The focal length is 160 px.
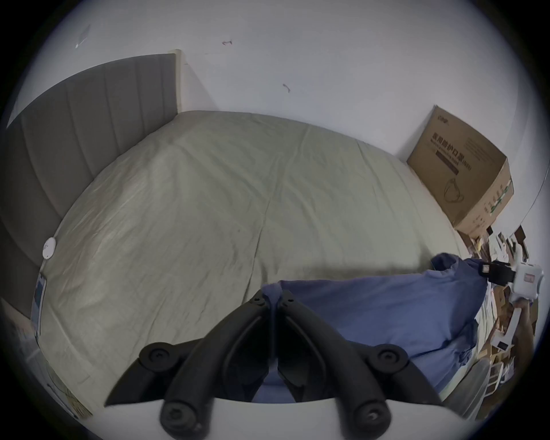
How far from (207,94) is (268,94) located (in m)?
0.34

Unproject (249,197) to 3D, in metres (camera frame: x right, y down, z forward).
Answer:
(-0.051, -0.047, 0.322)

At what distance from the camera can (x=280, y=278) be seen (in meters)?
0.23

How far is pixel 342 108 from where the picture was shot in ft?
2.30

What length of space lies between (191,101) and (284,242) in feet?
3.15

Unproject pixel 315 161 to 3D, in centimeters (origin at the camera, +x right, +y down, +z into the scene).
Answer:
(12.6, -18.3, 47.5)

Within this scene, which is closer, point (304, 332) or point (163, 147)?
point (304, 332)

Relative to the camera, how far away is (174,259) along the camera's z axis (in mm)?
213

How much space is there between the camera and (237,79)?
2.010 feet

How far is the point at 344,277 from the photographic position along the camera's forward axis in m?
0.25

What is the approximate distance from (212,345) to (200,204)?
27.6cm

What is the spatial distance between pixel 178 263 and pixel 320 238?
0.24 meters

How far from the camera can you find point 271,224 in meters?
0.29

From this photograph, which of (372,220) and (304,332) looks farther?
(372,220)

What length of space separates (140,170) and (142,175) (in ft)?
0.11

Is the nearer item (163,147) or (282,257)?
(282,257)

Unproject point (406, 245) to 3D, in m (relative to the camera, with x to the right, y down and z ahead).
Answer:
(0.330, 0.062, 0.323)

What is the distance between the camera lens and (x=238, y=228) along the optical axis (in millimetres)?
270

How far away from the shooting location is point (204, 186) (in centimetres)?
31.9

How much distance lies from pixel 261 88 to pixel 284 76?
131 millimetres

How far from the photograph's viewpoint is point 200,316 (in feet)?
0.57

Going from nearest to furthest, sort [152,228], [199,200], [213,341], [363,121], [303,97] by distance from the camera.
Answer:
[213,341], [152,228], [199,200], [303,97], [363,121]

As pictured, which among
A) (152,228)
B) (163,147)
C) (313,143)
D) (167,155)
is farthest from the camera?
(313,143)
